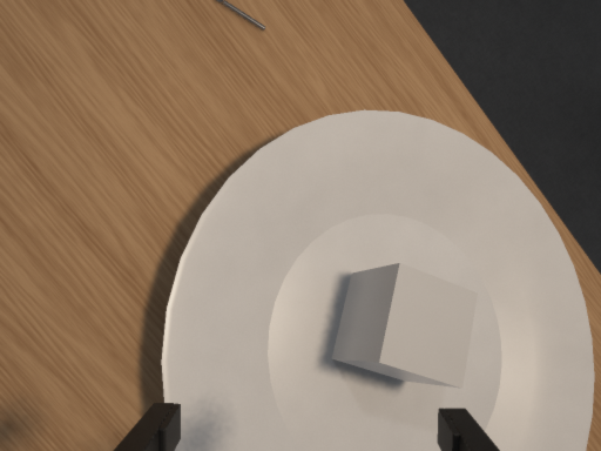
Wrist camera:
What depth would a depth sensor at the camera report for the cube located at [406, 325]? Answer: 0.256 metres
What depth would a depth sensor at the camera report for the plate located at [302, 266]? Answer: 0.292 metres
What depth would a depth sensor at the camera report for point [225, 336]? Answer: 0.261 metres
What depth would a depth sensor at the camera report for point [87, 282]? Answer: 0.253 metres
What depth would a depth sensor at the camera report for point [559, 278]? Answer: 0.344 metres
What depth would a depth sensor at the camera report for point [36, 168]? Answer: 0.253 metres
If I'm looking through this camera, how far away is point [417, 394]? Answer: 0.306 metres
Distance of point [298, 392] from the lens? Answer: 0.279 metres
